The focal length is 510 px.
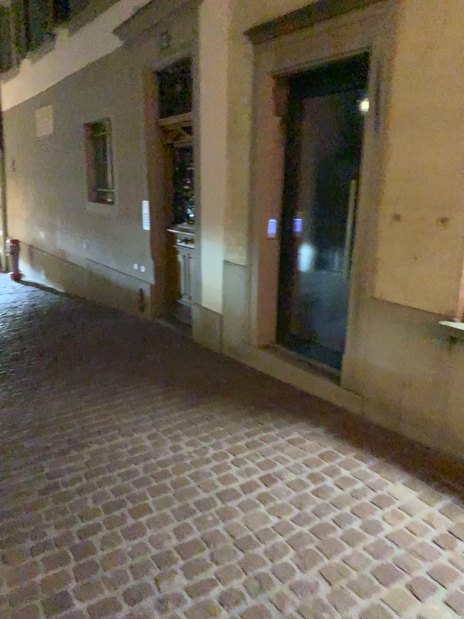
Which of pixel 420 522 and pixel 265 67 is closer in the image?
pixel 420 522

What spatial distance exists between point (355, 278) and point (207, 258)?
178cm

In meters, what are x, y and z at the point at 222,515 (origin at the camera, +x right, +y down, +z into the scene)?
(-0.04, 0.90, 2.17)

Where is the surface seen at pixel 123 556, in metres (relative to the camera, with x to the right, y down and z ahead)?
(-0.41, 0.96, 1.95)

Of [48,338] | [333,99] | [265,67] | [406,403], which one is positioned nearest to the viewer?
[406,403]

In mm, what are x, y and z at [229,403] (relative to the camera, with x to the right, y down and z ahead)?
(-9, 653, 3314)

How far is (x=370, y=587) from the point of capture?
5.77 ft

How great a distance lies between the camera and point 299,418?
3.06 meters

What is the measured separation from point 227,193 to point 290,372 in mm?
1513

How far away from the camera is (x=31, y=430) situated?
3061 mm

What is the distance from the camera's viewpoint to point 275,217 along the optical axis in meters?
3.77

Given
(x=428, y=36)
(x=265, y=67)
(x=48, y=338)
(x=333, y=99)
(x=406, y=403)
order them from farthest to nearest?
1. (x=48, y=338)
2. (x=265, y=67)
3. (x=333, y=99)
4. (x=406, y=403)
5. (x=428, y=36)

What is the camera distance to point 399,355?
281 cm

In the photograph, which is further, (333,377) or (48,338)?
(48,338)

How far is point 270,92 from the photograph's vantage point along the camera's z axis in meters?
3.57

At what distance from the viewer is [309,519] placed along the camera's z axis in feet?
6.93

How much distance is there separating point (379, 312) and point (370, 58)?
4.65 ft

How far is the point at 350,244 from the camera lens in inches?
124

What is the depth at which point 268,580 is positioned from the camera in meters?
1.81

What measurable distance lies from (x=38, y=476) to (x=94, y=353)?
6.46 ft

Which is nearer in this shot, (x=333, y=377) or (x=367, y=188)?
(x=367, y=188)

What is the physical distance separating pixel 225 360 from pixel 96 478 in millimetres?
1854

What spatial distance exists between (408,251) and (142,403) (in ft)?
6.22
